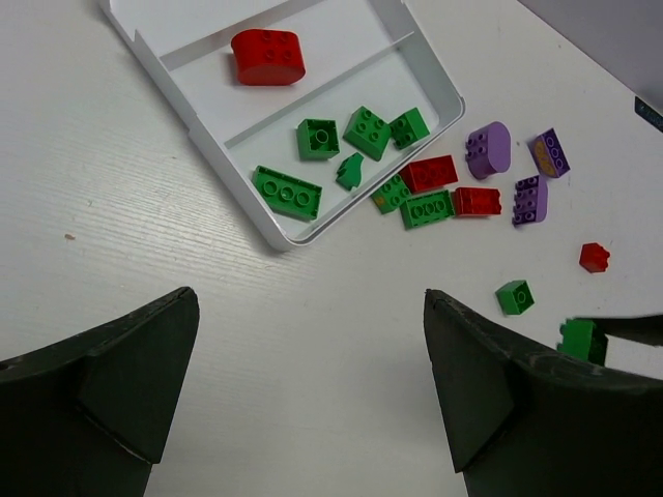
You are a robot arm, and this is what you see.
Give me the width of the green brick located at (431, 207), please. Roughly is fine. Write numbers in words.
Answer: Three centimetres
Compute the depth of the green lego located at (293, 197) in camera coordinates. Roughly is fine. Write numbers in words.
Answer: Thirty-seven centimetres
